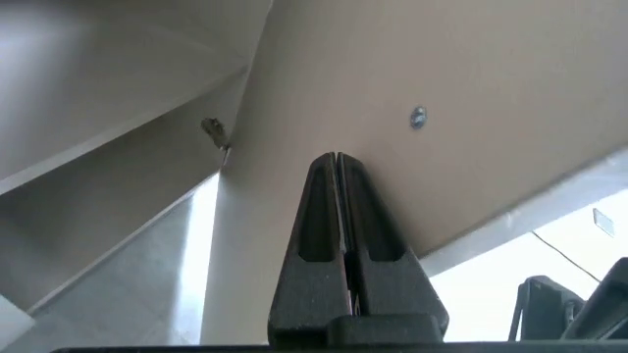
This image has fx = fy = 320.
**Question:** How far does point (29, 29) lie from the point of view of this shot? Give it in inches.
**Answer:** ~14.7 in

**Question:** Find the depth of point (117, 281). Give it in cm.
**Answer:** ~60.5 cm

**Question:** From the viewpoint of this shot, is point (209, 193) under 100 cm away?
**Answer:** yes

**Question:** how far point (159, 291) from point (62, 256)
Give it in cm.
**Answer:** ~19.1 cm

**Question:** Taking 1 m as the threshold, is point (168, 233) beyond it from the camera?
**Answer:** no

